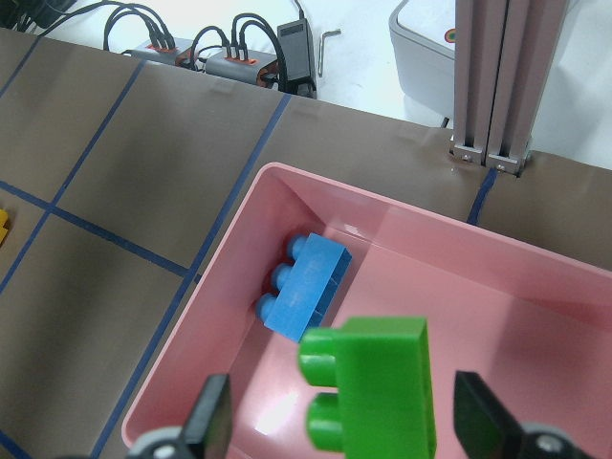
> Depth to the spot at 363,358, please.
Its depth is about 5.9 inches.
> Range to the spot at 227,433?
About 5.5 inches from the camera.
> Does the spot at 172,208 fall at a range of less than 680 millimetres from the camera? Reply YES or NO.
YES.
